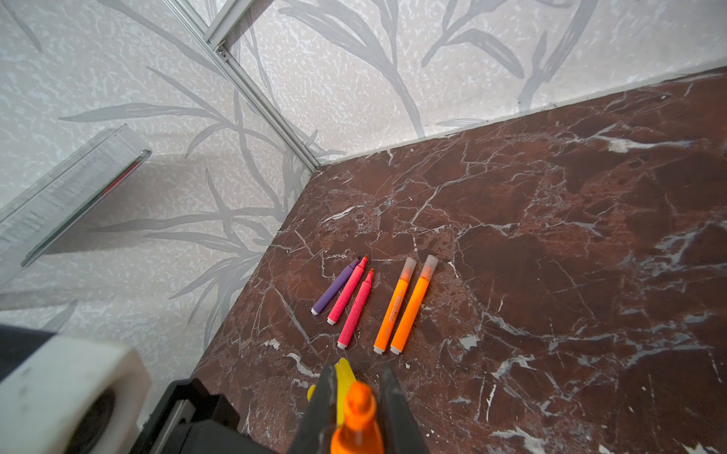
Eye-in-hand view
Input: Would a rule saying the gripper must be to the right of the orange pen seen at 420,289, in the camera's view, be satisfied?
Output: no
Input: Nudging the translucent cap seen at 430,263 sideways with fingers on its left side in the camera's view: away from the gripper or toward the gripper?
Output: away from the gripper
